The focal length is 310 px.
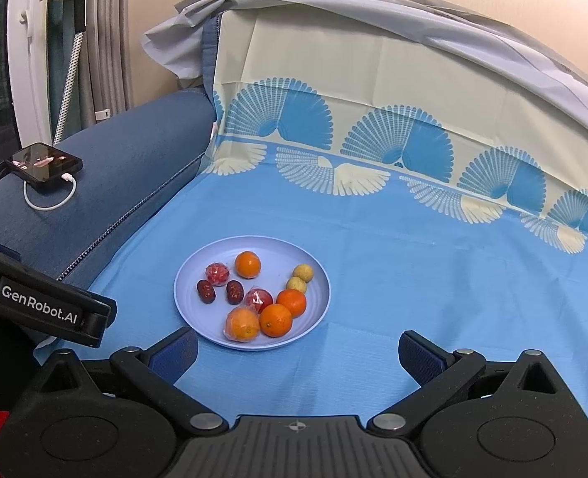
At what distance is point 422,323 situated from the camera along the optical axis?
0.38 metres

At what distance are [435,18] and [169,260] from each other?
74.7cm

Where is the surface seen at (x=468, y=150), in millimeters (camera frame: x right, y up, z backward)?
(421, 222, -649)

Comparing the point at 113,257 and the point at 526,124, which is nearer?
the point at 113,257

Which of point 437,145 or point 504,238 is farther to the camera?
point 437,145

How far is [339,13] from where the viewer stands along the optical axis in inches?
22.42

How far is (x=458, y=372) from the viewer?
0.07 m

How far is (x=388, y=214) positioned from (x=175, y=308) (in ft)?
1.39

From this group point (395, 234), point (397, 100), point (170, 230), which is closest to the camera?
point (170, 230)

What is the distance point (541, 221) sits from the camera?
1.986 ft

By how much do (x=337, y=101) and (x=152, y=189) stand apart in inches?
17.72

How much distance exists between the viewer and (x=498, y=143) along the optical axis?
0.62m

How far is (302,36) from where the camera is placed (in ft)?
2.05

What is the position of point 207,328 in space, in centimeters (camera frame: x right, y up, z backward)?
(-10.2, -10.4, -34.6)

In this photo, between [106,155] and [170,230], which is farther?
[170,230]

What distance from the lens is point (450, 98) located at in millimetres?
610

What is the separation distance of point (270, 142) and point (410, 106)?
0.35 metres

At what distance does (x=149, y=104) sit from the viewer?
0.61m

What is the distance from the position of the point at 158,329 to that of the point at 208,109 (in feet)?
1.84

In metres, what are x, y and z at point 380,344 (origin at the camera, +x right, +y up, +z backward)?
(0.104, -0.125, -0.346)

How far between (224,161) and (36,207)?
0.49m

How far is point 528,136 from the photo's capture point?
58.6 centimetres

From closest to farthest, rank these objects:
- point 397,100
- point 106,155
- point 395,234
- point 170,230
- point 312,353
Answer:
point 312,353
point 106,155
point 170,230
point 395,234
point 397,100
